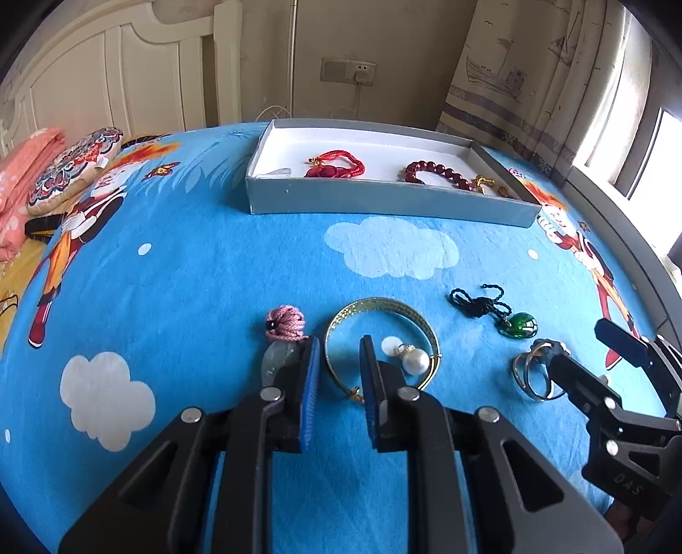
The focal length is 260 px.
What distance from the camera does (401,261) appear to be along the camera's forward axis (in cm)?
17.8

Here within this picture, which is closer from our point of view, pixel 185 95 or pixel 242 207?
pixel 242 207

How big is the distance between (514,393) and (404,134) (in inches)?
12.99

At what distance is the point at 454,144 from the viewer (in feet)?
1.062

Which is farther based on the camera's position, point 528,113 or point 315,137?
point 528,113

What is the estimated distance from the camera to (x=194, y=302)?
0.141 m

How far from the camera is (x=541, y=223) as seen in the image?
25.2 cm

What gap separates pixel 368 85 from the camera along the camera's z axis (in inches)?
27.65

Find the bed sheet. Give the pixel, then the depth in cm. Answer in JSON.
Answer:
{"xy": [213, 273], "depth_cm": 15.6}

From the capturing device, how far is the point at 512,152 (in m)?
0.520

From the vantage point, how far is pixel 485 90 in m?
0.457

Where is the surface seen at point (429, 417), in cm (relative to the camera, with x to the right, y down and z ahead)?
(2.4, 3.7, 6.2)

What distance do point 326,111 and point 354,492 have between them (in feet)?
3.131

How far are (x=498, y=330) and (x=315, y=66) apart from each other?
35.05 inches

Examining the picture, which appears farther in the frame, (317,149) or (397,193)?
(317,149)

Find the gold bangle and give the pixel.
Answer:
(380,341)

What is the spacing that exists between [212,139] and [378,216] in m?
0.257

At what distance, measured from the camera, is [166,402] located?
0.101 meters

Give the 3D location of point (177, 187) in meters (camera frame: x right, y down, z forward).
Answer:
(-0.165, -0.095, 0.218)
